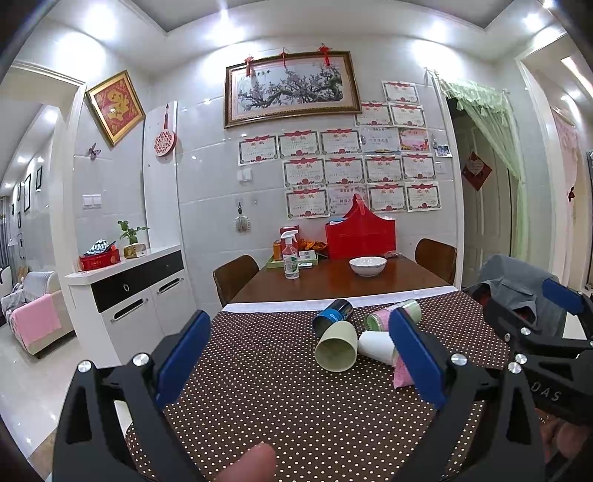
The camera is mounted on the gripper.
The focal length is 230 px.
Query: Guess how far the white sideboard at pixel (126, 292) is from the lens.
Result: about 97.3 centimeters
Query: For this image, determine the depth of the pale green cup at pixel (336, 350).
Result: about 42.6 centimeters
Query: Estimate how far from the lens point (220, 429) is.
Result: about 26.2 centimeters
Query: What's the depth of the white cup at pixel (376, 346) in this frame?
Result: about 39.1 centimeters
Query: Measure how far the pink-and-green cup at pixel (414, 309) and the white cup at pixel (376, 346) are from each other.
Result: about 16.6 centimeters
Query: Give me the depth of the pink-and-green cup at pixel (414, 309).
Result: about 48.6 centimeters
